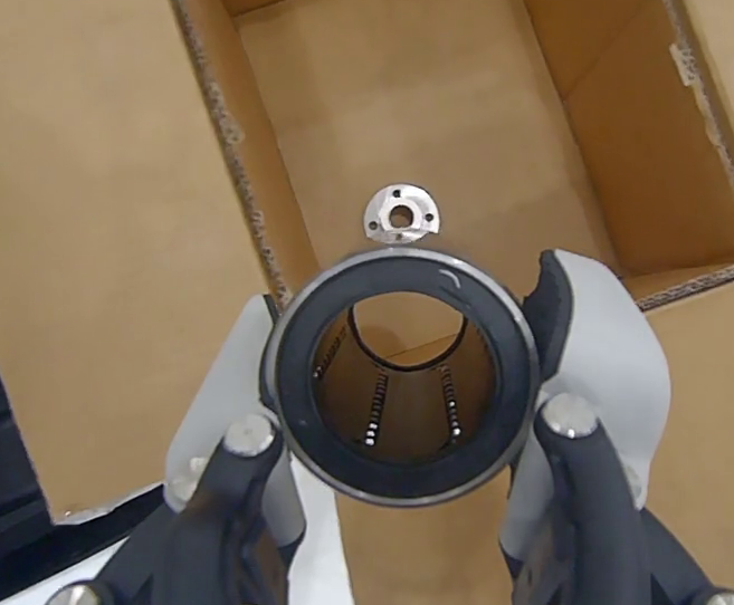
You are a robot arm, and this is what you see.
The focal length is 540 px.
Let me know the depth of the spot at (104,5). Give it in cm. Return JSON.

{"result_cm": 25.4}

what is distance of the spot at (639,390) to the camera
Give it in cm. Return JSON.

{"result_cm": 8.4}

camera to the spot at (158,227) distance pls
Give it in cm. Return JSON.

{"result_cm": 24.9}

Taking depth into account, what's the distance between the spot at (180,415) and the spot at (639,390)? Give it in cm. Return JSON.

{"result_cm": 20.9}

